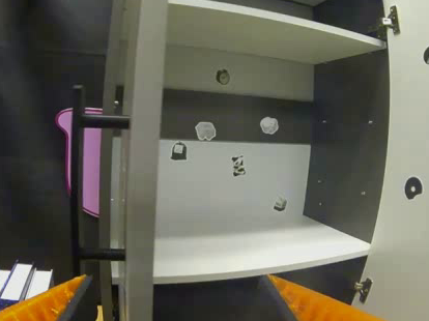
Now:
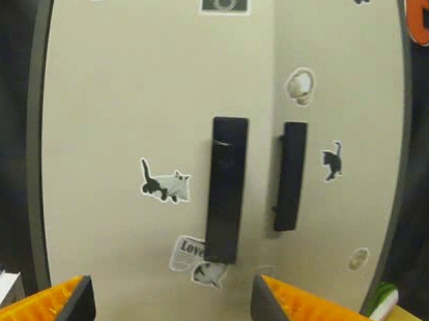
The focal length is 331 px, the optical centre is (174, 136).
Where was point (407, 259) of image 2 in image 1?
hidden
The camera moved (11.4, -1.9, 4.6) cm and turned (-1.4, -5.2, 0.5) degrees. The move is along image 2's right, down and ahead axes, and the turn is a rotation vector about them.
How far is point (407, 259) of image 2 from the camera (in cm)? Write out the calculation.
Match in image 1: hidden, so can't triangulate
Depth: about 84.7 cm
